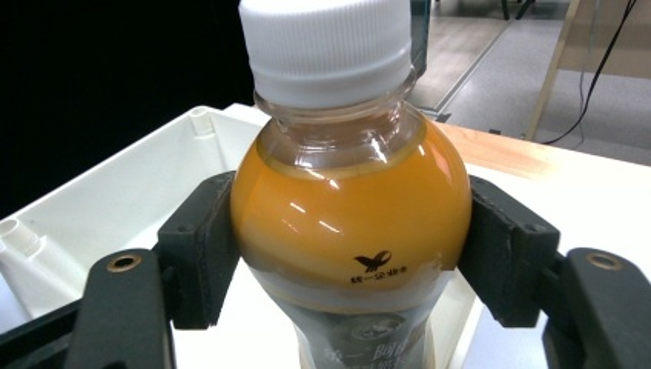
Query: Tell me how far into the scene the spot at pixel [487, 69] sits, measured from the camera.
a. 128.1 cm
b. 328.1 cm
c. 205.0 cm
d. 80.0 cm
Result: c
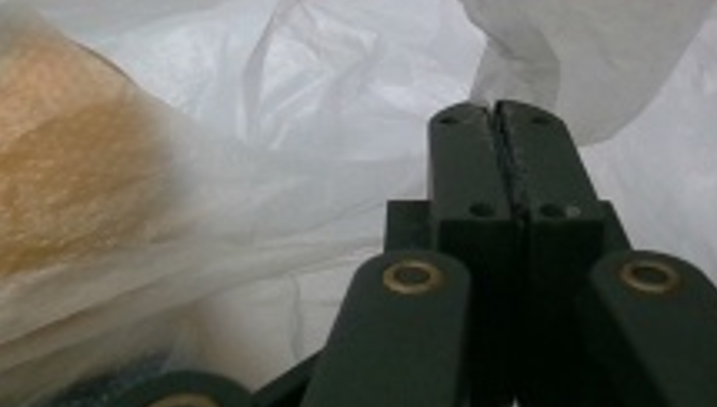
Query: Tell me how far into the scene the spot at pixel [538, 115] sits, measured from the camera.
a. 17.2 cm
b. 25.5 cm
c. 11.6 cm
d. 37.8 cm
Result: c
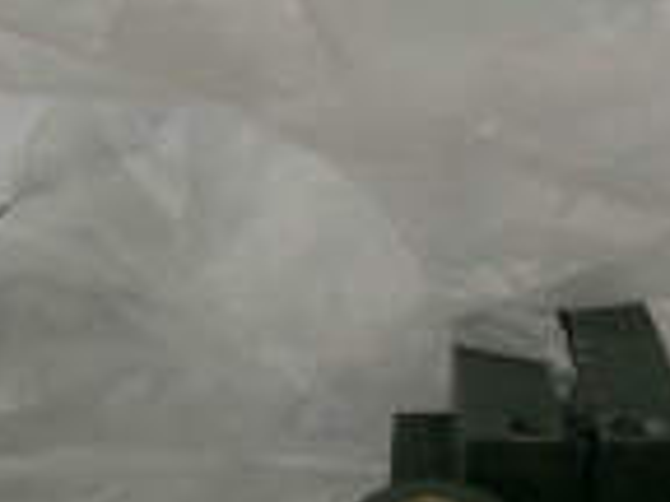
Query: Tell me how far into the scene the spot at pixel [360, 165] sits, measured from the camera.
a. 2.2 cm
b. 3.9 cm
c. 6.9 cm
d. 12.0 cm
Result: d
